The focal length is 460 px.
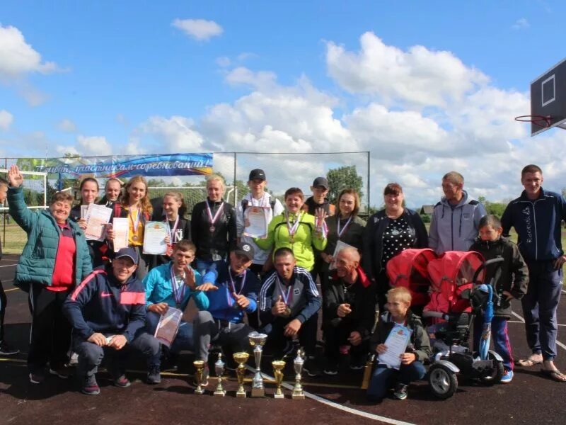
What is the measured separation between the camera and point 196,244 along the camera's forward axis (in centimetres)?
596

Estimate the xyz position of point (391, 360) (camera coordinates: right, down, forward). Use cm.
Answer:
(102, 139, 436)

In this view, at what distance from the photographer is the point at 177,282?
202 inches

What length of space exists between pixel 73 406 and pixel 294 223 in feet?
9.69

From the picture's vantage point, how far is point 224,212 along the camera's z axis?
19.4 ft

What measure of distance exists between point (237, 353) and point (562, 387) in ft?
10.8

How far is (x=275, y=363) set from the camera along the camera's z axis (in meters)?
4.36

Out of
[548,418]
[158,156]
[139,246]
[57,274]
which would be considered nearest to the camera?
[548,418]

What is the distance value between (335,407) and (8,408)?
2.87 m

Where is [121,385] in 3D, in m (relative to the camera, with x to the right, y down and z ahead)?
(-1.59, 1.70, 4.57)

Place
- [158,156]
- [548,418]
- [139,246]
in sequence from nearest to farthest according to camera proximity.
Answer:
[548,418]
[139,246]
[158,156]

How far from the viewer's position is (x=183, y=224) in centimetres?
580

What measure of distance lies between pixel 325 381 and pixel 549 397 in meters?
2.14

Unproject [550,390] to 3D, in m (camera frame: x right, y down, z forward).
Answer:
(2.64, 1.76, 4.59)

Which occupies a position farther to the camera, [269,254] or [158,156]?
[158,156]

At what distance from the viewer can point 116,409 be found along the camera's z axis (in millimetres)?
4059

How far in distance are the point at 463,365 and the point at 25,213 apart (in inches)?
178

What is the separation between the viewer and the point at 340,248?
536 cm

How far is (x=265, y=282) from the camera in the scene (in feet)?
17.5

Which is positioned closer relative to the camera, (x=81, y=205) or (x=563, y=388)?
(x=563, y=388)

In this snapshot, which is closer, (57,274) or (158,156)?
(57,274)

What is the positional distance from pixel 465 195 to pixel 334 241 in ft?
5.29

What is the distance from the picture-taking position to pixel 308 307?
517 cm
